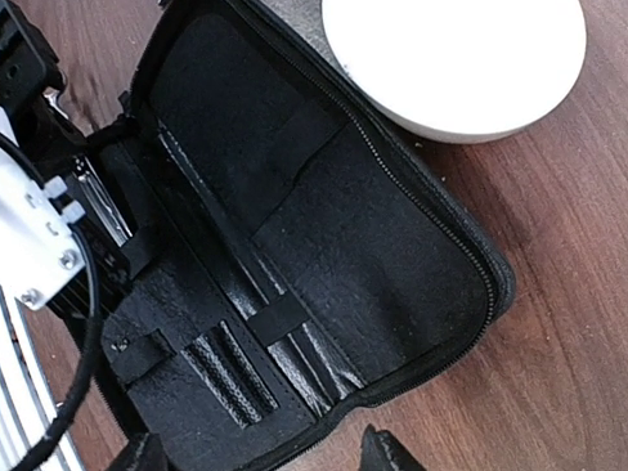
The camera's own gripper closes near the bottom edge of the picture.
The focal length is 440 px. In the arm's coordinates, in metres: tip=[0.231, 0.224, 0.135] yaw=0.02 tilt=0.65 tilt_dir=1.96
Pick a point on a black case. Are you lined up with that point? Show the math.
Black case: pixel (313, 276)
Spot straight below the gripper: (325, 375)
Offset right in the image ≈ -0.003 m
Offset up in the image ≈ 0.049 m
Image right, in the arm's axes = (cos(yaw), sin(yaw)) = (cos(0.02), sin(0.02)) = (1.000, 0.020)
Image up, in the arm's axes = (-sin(yaw), cos(yaw)) = (-0.020, 1.000)
Move = offset right × image right + offset up × image up = -0.003 × (1.000, 0.020) + 0.049 × (-0.020, 1.000) = (-0.004, 0.049) m
Target = tip + move = (0.231, 0.224) + (-0.004, 0.049) = (0.227, 0.273) m
Distance to move = √((-0.004)² + 0.049²) = 0.049 m
Lined up (within 0.02 m)? 0.049 ≥ 0.02, so no
